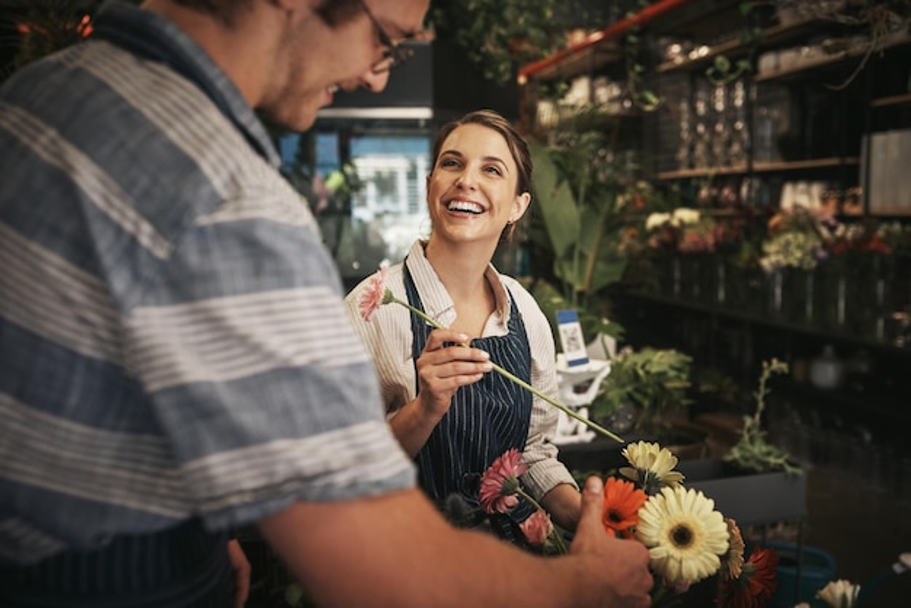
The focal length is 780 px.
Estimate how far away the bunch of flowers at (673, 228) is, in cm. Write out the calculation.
Edge pixels: (644, 222), (700, 222)
Real span ≈ 33.6 cm
Apparent span = 700 - 644 = 56 px
Distance from the camera = focal length × real span / apparent span = 780 × 33.6 / 56 = 468.0 cm
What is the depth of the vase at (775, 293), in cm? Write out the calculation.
Edge pixels: (777, 269), (775, 316)
Real span ≈ 26.8 cm
Apparent span = √((777 - 775)² + (316 - 269)²) = 47 px
Distance from the camera = focal length × real span / apparent span = 780 × 26.8 / 47 = 444.8 cm
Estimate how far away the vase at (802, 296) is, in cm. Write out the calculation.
Edge pixels: (799, 269), (799, 323)
Real span ≈ 29.4 cm
Apparent span = 323 - 269 = 54 px
Distance from the camera = focal length × real span / apparent span = 780 × 29.4 / 54 = 424.7 cm
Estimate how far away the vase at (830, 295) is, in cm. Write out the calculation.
Edge pixels: (831, 270), (829, 328)
Real span ≈ 29.3 cm
Apparent span = √((831 - 829)² + (328 - 270)²) = 58 px
Distance from the camera = focal length × real span / apparent span = 780 × 29.3 / 58 = 394.0 cm
